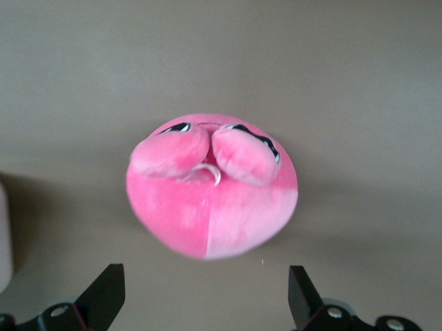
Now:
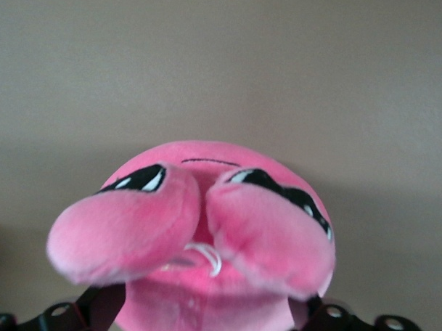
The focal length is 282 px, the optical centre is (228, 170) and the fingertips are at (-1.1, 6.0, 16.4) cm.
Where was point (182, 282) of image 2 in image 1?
[198, 192]
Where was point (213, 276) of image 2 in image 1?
[216, 185]
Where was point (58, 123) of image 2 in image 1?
[99, 105]
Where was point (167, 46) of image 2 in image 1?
[179, 47]
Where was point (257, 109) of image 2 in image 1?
[246, 93]
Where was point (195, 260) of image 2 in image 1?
[205, 177]
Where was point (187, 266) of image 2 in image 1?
[201, 181]
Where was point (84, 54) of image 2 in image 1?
[117, 53]
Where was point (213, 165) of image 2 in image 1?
[215, 126]
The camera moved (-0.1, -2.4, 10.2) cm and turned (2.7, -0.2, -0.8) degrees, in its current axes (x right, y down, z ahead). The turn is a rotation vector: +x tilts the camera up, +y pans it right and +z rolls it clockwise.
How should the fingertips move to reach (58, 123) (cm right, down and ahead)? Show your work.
Same point in image 1: (99, 105)
Lens distortion: small
With the camera's turn undone = (99, 105) rotated by (-2.7, 0.2, 0.8) degrees = (102, 117)
Shift in x = 102 - 58 = 44 px
Pixels from centre = 102 - 228 = -126 px
Depth = (focal length · move right - pixels from centre · move ahead) / shift = (282 · (-0.1) - (-126) · 10.2) / 44 = (-28.2 - (-1285.2)) / 44 = 1257 / 44 = 28.6 cm
Right of the camera ≈ -17.4 cm
Down from the camera ≈ -4.8 cm
Offset = (right, down, depth) - fingertips = (-17.4, -4.8, 28.6) - (-1.1, 6.0, 16.4) = (-16.3, -10.8, 12.2) cm
Between the fingers? no
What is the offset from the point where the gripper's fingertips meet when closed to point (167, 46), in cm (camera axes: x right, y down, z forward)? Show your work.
Same point in image 1: (179, 47)
Lens distortion: small
With the camera's turn undone = (179, 47) rotated by (-2.7, 0.2, 0.8) degrees = (183, 62)
Shift in x = 183 - 167 = 16 px
Pixels from centre = 183 - 228 = -45 px
Depth = (focal length · move right - pixels from centre · move ahead) / shift = (282 · (-0.1) - (-45) · 10.2) / 16 = (-28.2 - (-459)) / 16 = 430.8 / 16 = 26.9 cm
Right of the camera = (x - centre x) · depth / focal length = (167 - 228) · 26.9 / 282 = -5.8 cm
Down from the camera = (y - centre y) · depth / focal length = (46 - 170) · 26.9 / 282 = -11.8 cm
Offset = (right, down, depth) - fingertips = (-5.8, -11.8, 26.9) - (-1.1, 6.0, 16.4) = (-4.7, -17.8, 10.5) cm
Between the fingers? no
